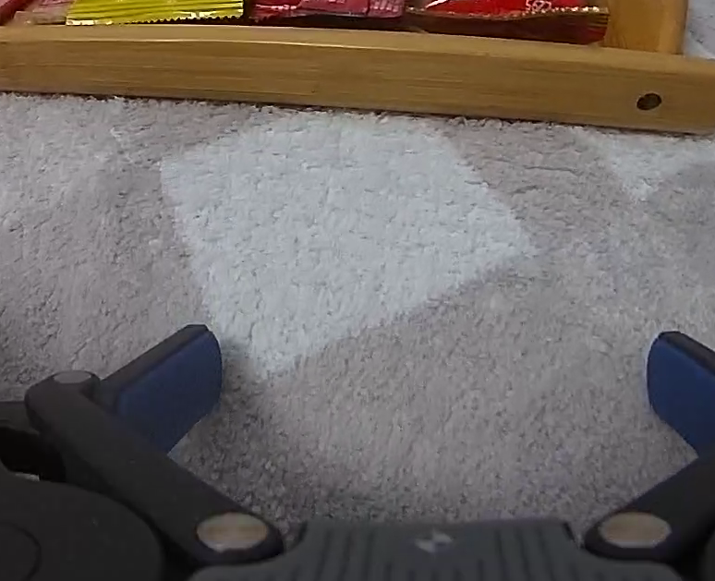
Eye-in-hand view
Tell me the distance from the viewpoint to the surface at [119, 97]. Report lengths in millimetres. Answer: Roughly 232 millimetres.
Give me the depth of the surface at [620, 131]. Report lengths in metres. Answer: Roughly 0.204 metres.
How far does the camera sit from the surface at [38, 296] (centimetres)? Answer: Roughly 18.2 centimetres.
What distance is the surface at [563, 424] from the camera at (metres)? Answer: Roughly 0.149 metres.
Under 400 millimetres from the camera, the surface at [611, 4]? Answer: Yes.
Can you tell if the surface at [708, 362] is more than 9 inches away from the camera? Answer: No.
